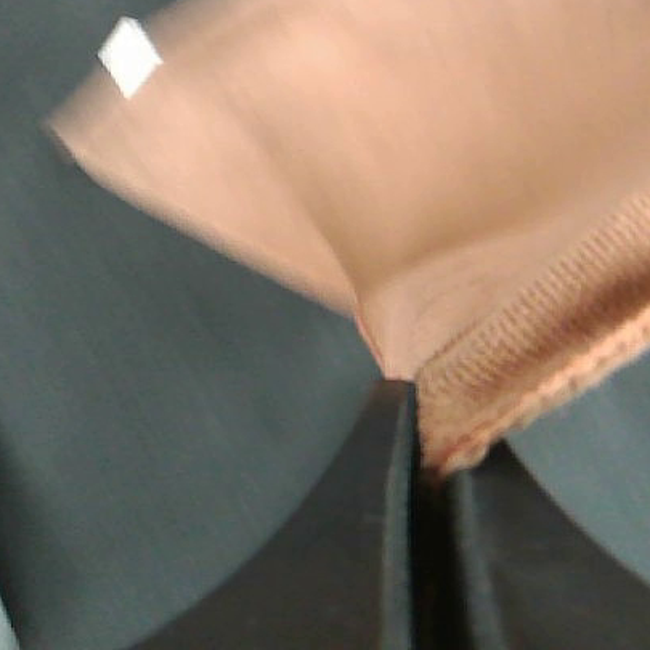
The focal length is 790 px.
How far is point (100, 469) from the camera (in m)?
0.401
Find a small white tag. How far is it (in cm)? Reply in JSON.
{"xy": [129, 58], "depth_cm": 44.6}
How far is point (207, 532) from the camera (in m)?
0.400
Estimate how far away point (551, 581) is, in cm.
6.8
